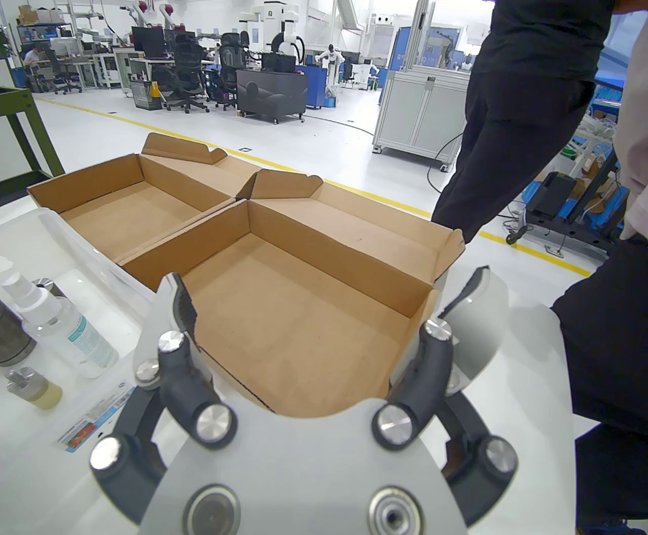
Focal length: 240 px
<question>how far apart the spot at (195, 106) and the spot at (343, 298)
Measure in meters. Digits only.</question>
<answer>4.98</answer>
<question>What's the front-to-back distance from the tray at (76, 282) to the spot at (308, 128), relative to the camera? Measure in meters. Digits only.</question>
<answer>3.17</answer>
